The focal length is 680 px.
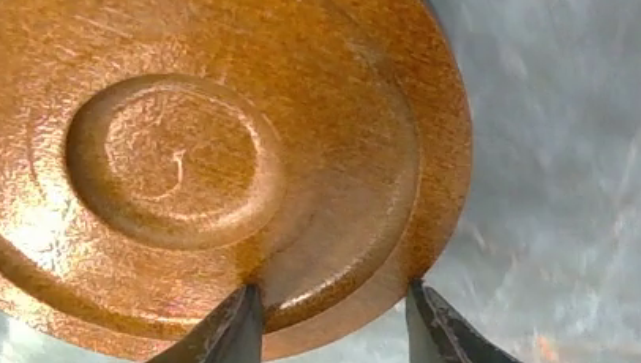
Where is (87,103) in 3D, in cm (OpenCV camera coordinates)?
(-4.1, -1.4, 12.3)

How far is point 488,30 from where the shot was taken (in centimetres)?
12.4

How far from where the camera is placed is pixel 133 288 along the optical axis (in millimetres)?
147

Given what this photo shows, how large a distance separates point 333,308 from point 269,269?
0.70 inches

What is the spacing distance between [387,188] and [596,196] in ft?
0.158

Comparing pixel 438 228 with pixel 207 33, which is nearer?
pixel 207 33

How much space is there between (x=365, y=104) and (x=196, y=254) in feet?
0.159

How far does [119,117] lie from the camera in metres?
0.126

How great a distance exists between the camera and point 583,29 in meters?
0.123

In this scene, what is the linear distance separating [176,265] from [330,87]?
52 mm

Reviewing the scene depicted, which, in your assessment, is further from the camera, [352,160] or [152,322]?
[152,322]

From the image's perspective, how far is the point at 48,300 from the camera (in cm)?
14.8

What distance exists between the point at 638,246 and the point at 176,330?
0.107 metres

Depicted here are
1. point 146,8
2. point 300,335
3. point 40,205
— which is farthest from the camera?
point 300,335

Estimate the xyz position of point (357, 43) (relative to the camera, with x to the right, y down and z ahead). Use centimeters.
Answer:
(0.6, -2.3, 11.5)

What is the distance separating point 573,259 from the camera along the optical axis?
157mm

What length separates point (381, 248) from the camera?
140 mm

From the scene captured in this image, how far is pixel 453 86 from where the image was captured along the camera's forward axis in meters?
0.120

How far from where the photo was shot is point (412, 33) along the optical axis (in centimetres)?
11.4

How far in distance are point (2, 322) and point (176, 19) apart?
0.099m

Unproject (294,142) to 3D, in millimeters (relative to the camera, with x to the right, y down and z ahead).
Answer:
(-5, -7, 127)

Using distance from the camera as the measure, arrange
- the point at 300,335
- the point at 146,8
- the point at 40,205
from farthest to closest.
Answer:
1. the point at 300,335
2. the point at 40,205
3. the point at 146,8

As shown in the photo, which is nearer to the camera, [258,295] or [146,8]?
[146,8]
